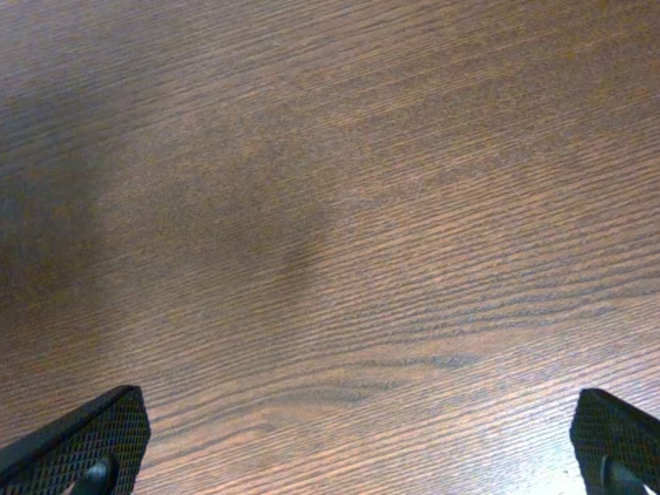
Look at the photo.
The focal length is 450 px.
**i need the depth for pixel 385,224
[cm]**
22.4 cm

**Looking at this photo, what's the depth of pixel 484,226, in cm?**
21.9 cm

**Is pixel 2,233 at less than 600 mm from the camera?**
yes

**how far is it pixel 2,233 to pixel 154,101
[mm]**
106 mm

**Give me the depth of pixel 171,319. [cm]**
22.5 cm

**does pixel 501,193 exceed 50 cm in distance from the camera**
no

